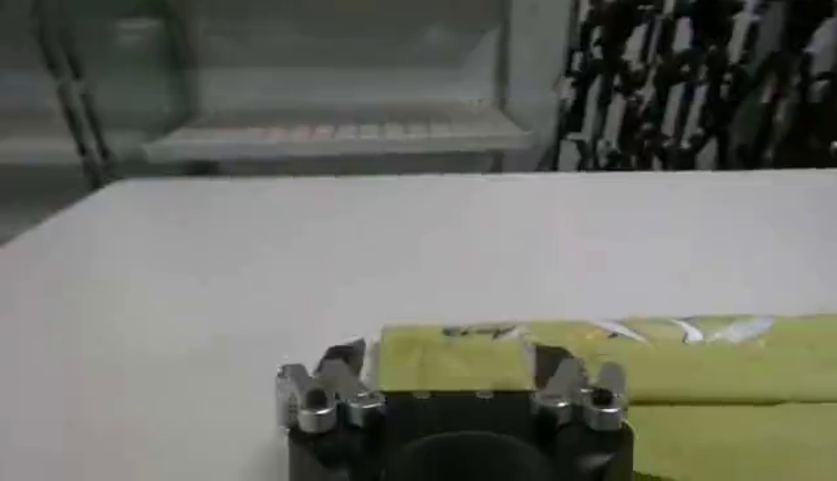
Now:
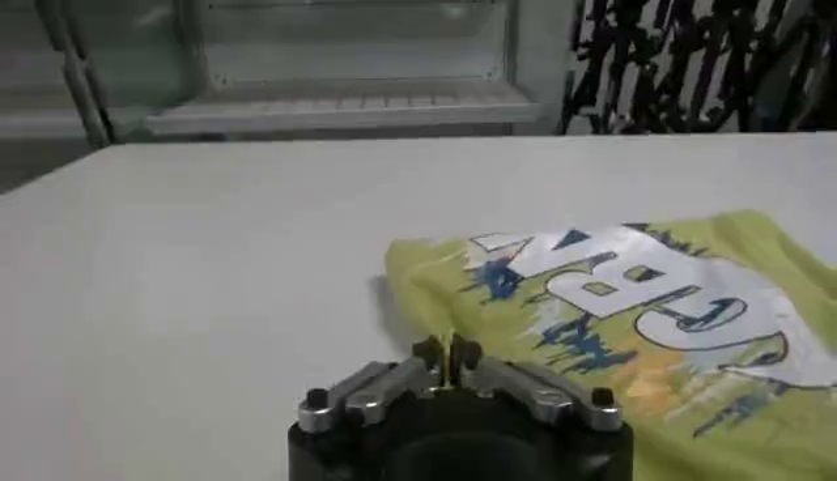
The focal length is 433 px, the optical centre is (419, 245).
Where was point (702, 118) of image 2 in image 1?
[684, 145]
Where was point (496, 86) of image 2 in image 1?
[487, 113]
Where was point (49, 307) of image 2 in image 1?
[81, 360]
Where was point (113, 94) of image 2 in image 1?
[108, 118]
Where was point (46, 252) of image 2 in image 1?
[68, 299]
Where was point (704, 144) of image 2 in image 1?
[693, 181]
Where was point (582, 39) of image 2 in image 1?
[573, 68]
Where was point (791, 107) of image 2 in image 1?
[765, 134]
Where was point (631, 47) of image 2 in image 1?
[616, 79]
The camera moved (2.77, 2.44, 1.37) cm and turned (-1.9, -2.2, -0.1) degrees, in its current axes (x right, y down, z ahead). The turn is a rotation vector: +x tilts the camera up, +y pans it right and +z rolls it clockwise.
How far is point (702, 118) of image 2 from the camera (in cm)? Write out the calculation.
In image 1: (684, 145)
Lens distortion: small
Without the rotation = (684, 145) rotated by (1.9, 2.2, 0.1) degrees = (710, 128)
Parallax in y = 128 - 118 = 10 px
Pixels from centre = 128 - 245 = -117 px
Depth = (focal length * move down - pixels from centre * move ahead) / parallax = (433 * 2.44 - (-117) * 1.37) / 10 = (1056.52 - (-160.29)) / 10 = 1216.81 / 10 = 121.7 cm
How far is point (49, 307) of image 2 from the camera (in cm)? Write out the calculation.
In image 1: (81, 360)
Lens distortion: small
Without the rotation = (81, 360) rotated by (1.9, 2.2, 0.1) degrees = (109, 341)
Parallax in x = 109 - 49 = 60 px
Pixels from centre = 109 - 419 = -310 px
Depth = (focal length * move right - pixels from centre * move ahead) / parallax = (433 * 2.77 - (-310) * 1.37) / 60 = (1199.41 - (-424.7)) / 60 = 1624.11 / 60 = 27.1 cm
